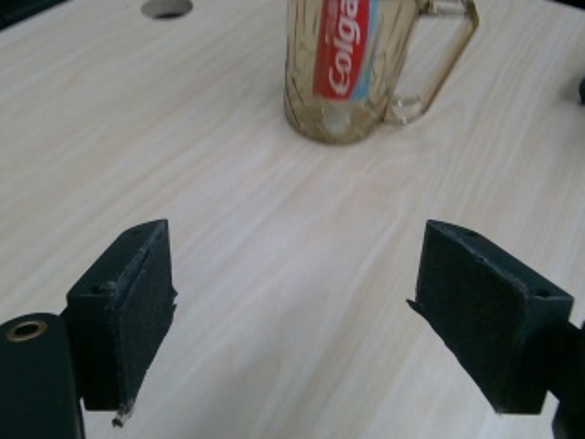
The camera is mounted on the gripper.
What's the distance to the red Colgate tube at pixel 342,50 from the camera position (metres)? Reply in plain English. It's roughly 0.226 metres from the lens.
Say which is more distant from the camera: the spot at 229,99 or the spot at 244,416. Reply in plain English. That's the spot at 229,99.
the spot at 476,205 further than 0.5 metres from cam No.
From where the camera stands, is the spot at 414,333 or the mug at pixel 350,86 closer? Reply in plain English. The spot at 414,333 is nearer the lens.
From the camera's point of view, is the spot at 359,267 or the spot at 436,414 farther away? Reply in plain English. That would be the spot at 359,267.
